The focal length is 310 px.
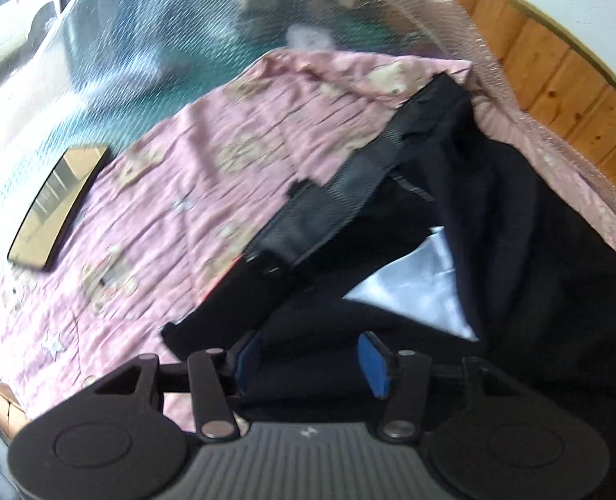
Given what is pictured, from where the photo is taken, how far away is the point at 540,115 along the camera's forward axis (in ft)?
1.38

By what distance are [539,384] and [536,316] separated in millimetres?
66

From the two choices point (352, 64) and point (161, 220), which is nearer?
point (161, 220)

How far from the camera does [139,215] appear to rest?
0.875 feet

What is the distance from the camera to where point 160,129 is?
31.9 centimetres

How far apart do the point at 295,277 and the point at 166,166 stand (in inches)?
7.36

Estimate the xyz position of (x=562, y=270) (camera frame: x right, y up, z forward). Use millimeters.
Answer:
(299, -17, 266)

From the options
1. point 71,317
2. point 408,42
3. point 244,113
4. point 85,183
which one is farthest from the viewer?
point 408,42

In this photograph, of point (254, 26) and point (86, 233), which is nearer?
point (86, 233)

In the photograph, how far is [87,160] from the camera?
29.0 centimetres

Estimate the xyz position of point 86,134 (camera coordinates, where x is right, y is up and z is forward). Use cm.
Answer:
(-30.2, 16.6, 31.7)

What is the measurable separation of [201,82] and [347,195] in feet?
0.92

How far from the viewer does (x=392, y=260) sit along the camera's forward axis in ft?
0.85

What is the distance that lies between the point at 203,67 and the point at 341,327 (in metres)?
0.41

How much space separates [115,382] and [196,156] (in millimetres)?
272

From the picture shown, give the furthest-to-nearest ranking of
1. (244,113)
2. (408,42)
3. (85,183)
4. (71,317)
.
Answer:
(408,42) → (244,113) → (85,183) → (71,317)

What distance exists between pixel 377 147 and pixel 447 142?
0.08 m

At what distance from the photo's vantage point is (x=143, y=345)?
0.21m

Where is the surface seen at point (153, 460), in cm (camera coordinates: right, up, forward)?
(-3.0, -4.0, 4.3)

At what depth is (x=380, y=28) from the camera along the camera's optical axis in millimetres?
434

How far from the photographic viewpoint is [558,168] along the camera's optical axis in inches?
16.17

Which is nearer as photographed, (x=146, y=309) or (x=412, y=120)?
(x=146, y=309)

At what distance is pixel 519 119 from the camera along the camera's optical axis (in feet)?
1.38
